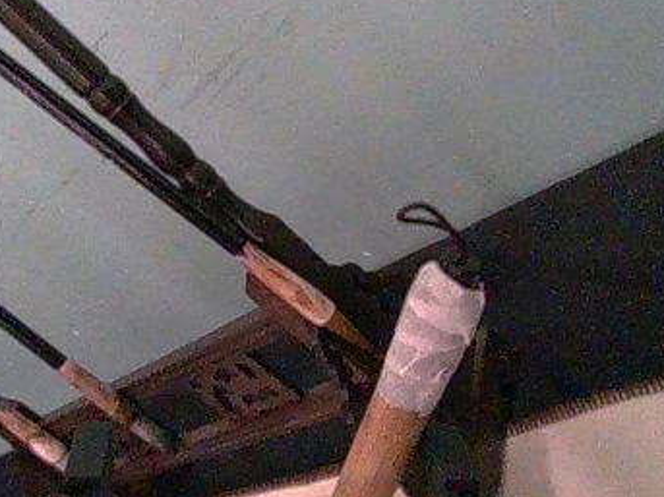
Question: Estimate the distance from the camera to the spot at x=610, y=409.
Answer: The spot at x=610, y=409 lies at roughly 11.3 inches from the camera.

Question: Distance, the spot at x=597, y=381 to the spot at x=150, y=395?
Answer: Going straight from the spot at x=597, y=381 to the spot at x=150, y=395 covers 7.5 inches.

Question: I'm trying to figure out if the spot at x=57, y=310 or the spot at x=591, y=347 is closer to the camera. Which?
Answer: Of the spot at x=591, y=347 and the spot at x=57, y=310, the one nearer the lens is the spot at x=591, y=347.

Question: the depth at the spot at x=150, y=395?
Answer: From the look of it, the spot at x=150, y=395 is 13.9 inches from the camera.

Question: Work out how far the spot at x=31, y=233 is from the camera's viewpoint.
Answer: The camera depth at the spot at x=31, y=233 is 22.3 inches.

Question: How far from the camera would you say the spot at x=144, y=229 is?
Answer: Along the camera's viewing axis, the spot at x=144, y=229 is 20.8 inches out.

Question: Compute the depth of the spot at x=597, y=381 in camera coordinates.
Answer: The spot at x=597, y=381 lies at roughly 11.9 inches from the camera.

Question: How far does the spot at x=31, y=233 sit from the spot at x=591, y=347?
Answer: The direct distance between the spot at x=591, y=347 and the spot at x=31, y=233 works out to 16.5 inches.

